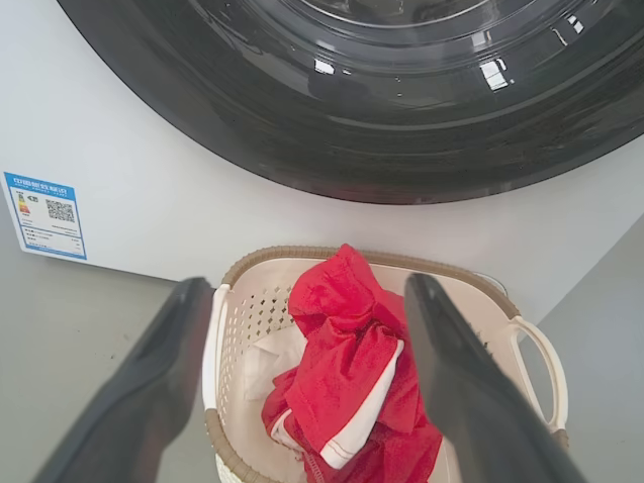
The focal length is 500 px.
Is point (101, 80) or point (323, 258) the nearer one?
point (101, 80)

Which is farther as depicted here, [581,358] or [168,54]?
[581,358]

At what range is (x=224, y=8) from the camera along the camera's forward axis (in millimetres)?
317

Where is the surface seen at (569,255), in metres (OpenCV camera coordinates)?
(0.237, 0.013, 0.476)

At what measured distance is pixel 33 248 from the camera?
1.711 ft

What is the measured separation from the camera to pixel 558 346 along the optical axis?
0.626m

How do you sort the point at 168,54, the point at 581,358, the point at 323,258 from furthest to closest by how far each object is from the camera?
the point at 581,358
the point at 323,258
the point at 168,54

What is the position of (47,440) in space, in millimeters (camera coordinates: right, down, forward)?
(-237, 173, 425)

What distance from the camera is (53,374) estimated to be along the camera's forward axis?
465 millimetres

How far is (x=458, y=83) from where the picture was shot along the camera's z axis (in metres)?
0.341

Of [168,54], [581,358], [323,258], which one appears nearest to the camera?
[168,54]

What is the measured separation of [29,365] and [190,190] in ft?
0.753

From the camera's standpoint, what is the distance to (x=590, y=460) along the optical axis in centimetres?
52.6

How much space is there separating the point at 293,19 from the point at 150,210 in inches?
9.20

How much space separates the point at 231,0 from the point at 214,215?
0.679ft

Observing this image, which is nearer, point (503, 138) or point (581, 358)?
point (503, 138)

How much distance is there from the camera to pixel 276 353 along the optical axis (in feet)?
1.637

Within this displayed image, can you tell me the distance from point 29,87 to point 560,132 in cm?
40.2

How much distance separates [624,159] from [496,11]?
16.5 centimetres

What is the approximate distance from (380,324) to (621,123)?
213 mm

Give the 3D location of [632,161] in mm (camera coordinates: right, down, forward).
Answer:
(249, -64, 393)

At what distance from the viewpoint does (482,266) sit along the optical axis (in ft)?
1.619

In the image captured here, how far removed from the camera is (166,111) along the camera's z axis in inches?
13.65
